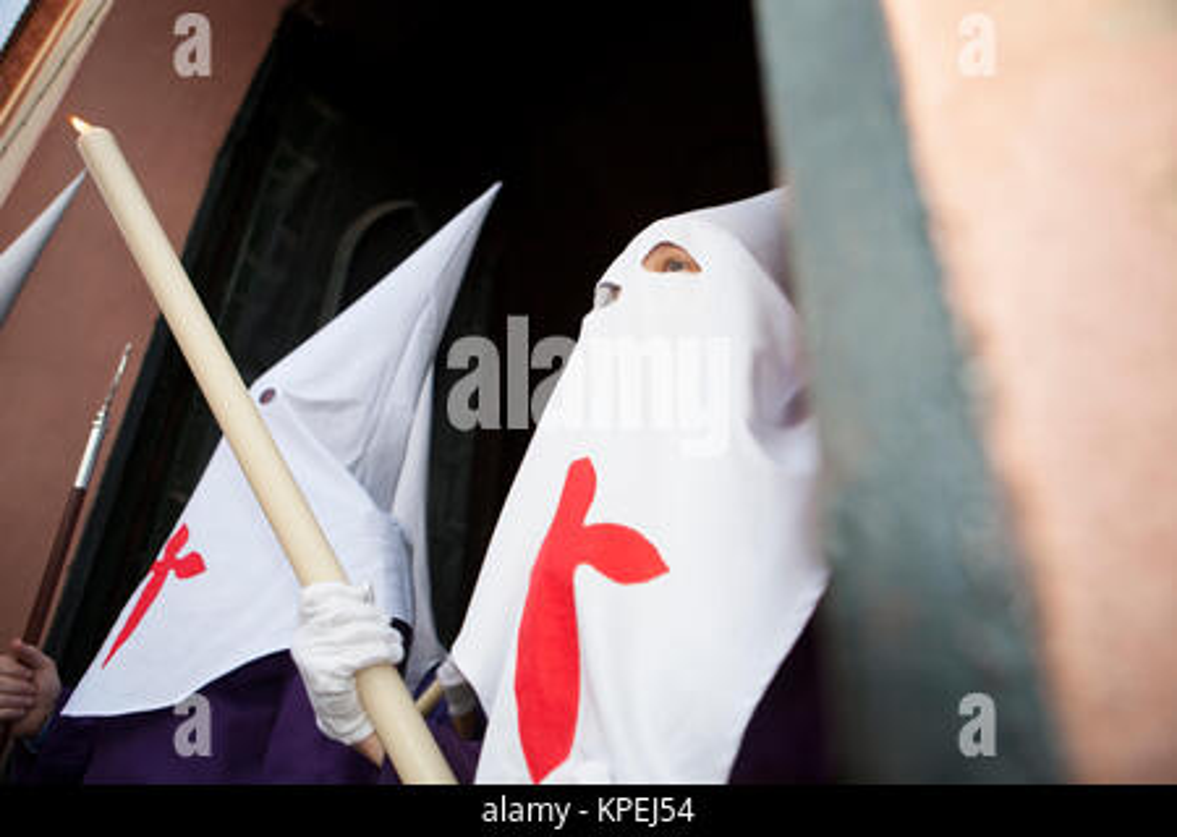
i need the depth for the point at (1013,98)
(Unit: inches)

26.3 inches

What's the camera depth reading for the white glove @ (341,652) (inches)?

31.6 inches

Can you tell if the point at (1076,241) is closer to the camera than the point at (749,299)?

yes

Given 40 inches, is the point at (1089,411) nearer the camera than that?

yes

If you stretched a string from the white glove @ (341,652) straight to the point at (1013,98), how long would it be (inches)?

25.7 inches

